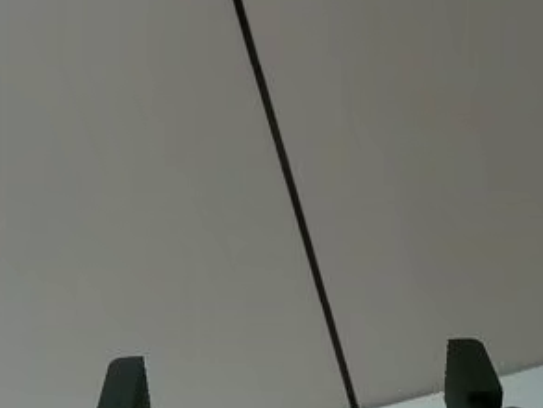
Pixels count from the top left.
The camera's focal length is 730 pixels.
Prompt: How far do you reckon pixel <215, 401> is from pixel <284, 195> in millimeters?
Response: About 136 mm.

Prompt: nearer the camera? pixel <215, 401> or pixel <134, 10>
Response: Pixel <134, 10> is the nearer one.

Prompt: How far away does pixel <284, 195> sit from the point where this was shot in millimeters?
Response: Roughly 367 mm.

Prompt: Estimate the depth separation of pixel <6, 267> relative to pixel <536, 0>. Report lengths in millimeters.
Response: Pixel <6, 267> sits 57 mm further back.

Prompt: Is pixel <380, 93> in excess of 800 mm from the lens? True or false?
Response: false

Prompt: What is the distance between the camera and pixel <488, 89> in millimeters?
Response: Close to 344 mm.

